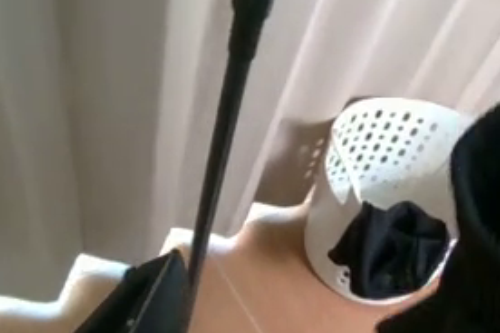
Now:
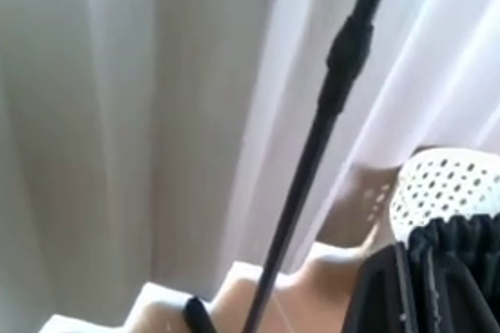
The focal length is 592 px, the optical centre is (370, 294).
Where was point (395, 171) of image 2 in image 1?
[328, 124]
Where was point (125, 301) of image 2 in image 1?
[58, 274]
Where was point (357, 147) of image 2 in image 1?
[285, 102]
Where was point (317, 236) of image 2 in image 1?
[255, 196]
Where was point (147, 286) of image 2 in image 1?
[80, 258]
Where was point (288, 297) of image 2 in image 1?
[230, 260]
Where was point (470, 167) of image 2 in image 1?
[405, 116]
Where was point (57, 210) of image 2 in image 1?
out of view
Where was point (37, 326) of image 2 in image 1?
out of view
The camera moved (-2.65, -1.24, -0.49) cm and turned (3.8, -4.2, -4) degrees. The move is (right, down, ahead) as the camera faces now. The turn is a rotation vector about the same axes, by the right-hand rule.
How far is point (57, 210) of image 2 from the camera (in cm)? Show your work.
Same point in image 1: out of view, so can't triangulate
Depth by eye ≈ 90.3 cm
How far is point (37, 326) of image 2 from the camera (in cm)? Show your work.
Same point in image 1: out of view, so can't triangulate
Depth by eye ≈ 112.2 cm
